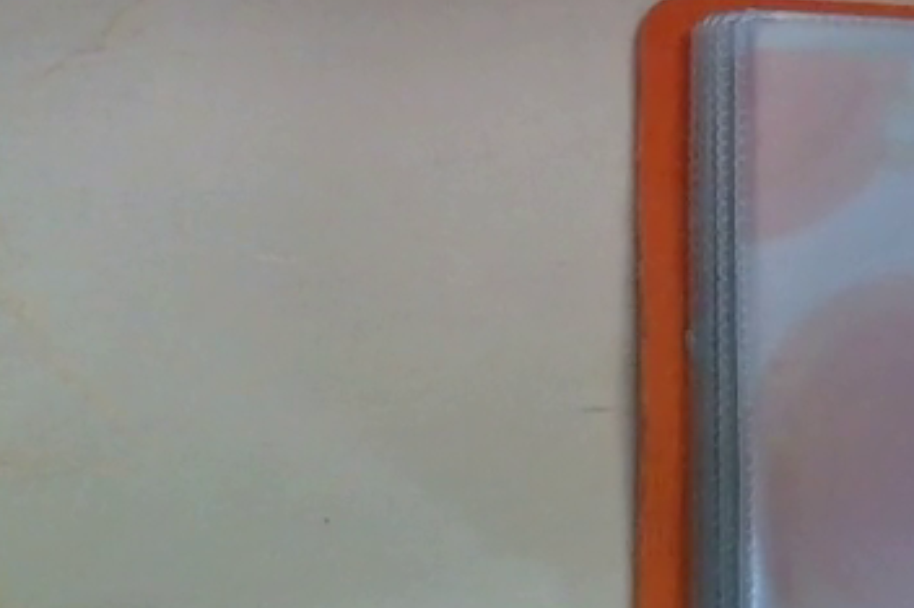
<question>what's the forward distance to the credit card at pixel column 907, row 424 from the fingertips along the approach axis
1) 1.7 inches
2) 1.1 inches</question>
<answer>1</answer>
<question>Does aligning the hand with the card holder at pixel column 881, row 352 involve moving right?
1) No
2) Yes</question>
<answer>2</answer>
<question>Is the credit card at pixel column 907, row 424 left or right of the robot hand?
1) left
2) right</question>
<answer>2</answer>
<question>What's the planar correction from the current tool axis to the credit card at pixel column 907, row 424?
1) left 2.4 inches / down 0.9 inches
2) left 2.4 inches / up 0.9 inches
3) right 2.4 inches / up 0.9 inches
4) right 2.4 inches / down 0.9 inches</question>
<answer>4</answer>
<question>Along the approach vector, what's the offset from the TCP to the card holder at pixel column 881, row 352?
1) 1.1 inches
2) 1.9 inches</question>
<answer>2</answer>
